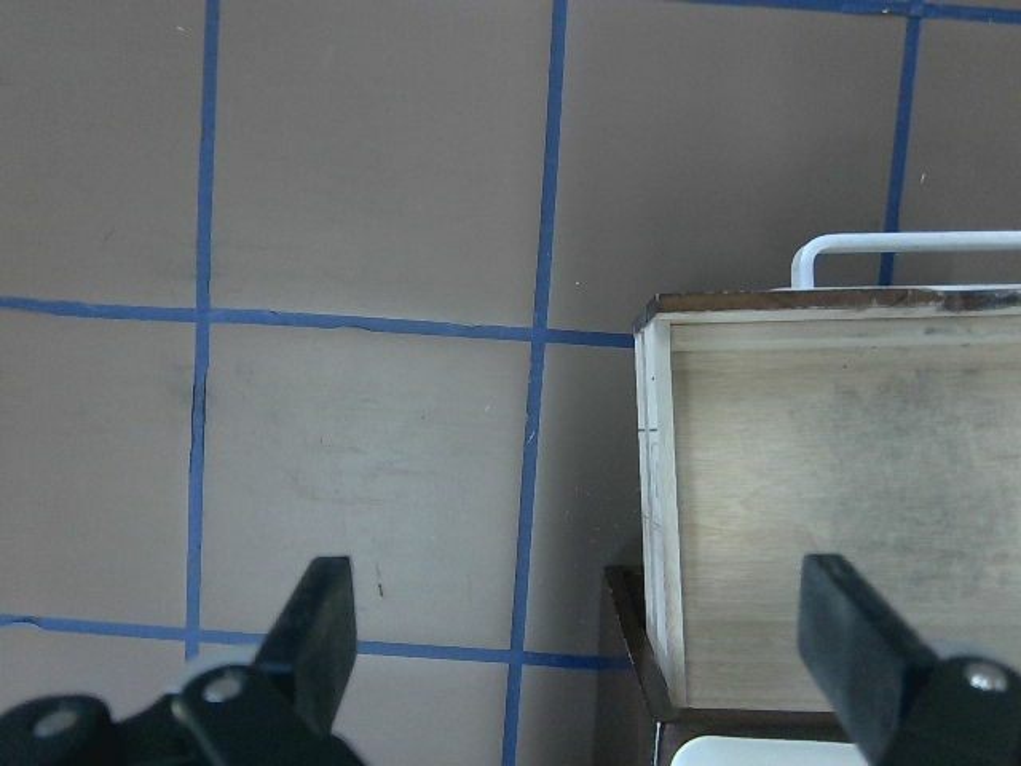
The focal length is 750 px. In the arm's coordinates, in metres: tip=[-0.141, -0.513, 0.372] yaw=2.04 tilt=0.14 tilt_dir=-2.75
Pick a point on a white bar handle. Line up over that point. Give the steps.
White bar handle: pixel (895, 240)
Where the gripper would land: (546, 399)
Gap right in the image ≈ 0.182 m
Gap up in the image ≈ 0.093 m
Image right, in the arm's axes = (cos(yaw), sin(yaw)) = (cos(2.04), sin(2.04)) = (-0.452, 0.892)
Image up, in the arm's axes = (-sin(yaw), cos(yaw)) = (-0.892, -0.452)
Move = gap right × image right + gap up × image up = 0.182 × (-0.452, 0.892) + 0.093 × (-0.892, -0.452) = (-0.165, 0.120) m
New position = tip + move = (-0.141, -0.513) + (-0.165, 0.120) = (-0.306, -0.393) m
Length of the move = √((-0.165)² + 0.120²) = 0.204 m
Lined up already (within 0.02 m)? 0.204 ≥ 0.02, so no
